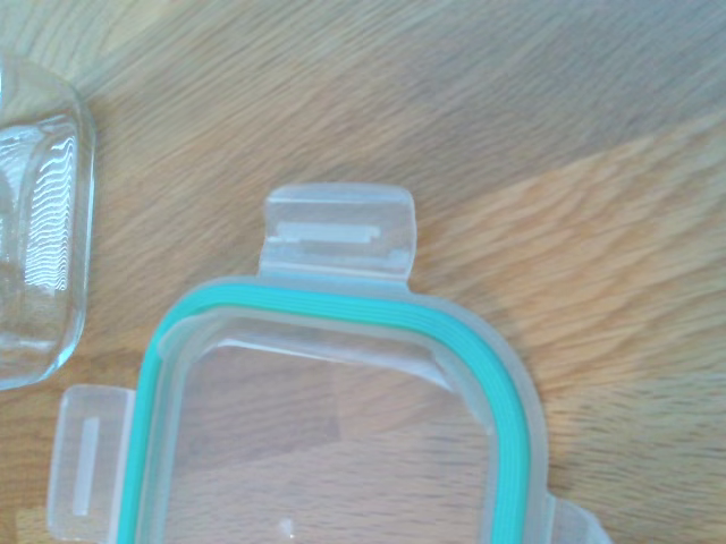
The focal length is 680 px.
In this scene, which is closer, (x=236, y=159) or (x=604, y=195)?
(x=604, y=195)

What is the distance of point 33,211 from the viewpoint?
0.229 m

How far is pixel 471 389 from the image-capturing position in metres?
0.163

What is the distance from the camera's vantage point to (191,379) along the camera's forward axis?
21.0 cm

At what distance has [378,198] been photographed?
0.179 meters

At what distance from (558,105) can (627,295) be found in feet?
0.154

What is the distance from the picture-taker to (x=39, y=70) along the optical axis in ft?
0.864

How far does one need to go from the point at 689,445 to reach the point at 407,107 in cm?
10.5

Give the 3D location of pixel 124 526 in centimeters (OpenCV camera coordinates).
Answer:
(-7.8, 7.9, 21.6)

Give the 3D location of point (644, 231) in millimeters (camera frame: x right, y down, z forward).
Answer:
(59, -10, 147)

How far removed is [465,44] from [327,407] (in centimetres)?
10.1

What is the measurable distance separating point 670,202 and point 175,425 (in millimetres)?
154

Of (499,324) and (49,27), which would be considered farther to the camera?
(49,27)

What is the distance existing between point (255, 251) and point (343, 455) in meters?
0.066

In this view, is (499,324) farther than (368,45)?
No

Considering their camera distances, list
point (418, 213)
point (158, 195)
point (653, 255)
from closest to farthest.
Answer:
1. point (653, 255)
2. point (418, 213)
3. point (158, 195)

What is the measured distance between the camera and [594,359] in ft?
0.492

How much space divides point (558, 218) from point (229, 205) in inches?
4.03

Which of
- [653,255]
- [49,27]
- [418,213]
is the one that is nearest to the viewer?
[653,255]

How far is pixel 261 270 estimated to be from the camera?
19.8 cm

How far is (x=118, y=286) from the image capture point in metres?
0.233

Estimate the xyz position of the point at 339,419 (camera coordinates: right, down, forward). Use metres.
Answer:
(-0.009, 0.038, 0.181)

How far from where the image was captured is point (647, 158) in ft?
0.487
